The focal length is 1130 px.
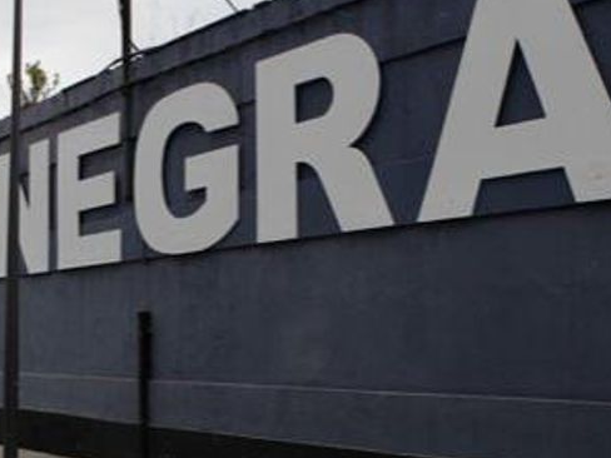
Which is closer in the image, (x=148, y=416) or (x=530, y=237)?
(x=530, y=237)

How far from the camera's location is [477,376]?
8.88m

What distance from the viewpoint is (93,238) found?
46.4 feet

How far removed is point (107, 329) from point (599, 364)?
7.39m

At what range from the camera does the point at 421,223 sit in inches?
372

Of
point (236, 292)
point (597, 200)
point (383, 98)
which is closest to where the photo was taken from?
point (597, 200)

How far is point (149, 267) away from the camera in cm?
1309

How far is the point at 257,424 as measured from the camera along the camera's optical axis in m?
11.1

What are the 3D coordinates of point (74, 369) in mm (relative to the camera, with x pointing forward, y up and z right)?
(14512, -1825, -2990)

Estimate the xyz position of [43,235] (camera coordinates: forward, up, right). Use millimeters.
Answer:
(15423, -93, -3609)

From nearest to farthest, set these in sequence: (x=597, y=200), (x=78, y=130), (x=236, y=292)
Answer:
(x=597, y=200) → (x=236, y=292) → (x=78, y=130)

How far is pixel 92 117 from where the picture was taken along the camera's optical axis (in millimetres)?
14378

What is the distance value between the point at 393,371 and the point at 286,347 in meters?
1.56

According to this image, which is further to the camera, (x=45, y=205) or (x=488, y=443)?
(x=45, y=205)

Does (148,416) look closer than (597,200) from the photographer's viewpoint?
No

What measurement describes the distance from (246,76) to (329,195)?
6.30 feet

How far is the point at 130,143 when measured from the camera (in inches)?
532

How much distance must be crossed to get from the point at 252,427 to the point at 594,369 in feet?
13.7

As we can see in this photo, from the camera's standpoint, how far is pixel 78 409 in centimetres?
1429

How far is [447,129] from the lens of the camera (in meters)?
9.22

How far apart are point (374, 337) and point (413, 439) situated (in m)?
0.99

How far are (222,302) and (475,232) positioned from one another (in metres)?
3.69

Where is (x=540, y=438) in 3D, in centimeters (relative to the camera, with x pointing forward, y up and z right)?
(829, -152, 169)
